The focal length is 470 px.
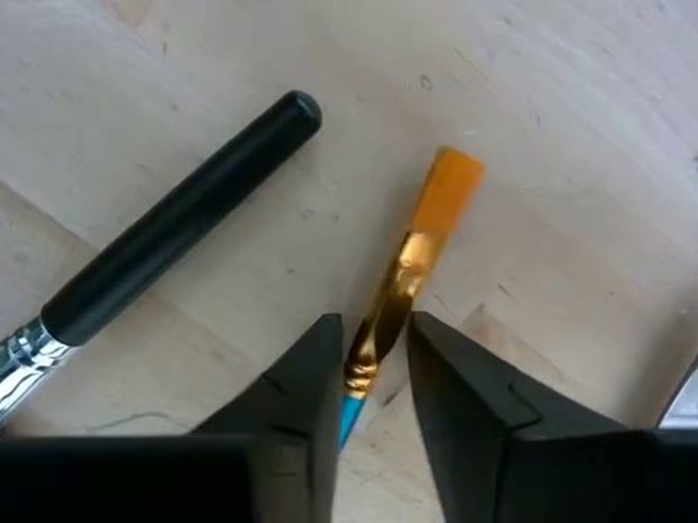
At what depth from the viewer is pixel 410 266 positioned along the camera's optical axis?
10.6 cm

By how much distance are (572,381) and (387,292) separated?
6.2 centimetres

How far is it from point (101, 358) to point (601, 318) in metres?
0.13

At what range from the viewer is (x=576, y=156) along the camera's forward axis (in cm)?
11.4

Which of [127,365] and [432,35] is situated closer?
[432,35]

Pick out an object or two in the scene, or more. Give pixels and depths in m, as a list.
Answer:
- blue-handled brush [400, 284]: 0.107 m
- black-handled brush [138, 269]: 0.102 m

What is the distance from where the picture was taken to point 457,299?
0.12 meters

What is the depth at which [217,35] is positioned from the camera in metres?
0.10

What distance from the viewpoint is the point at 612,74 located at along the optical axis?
4.27 inches

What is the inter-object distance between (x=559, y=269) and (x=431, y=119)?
0.166ft

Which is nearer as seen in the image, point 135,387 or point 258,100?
point 258,100

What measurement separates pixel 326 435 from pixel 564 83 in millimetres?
92

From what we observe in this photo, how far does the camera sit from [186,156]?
111 millimetres

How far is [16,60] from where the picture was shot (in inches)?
4.10

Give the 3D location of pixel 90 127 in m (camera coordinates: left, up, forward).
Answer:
(0.060, 0.031, 0.109)

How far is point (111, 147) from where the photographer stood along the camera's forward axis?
0.11 m

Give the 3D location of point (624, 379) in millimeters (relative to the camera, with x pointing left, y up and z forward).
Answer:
(-74, -32, 129)
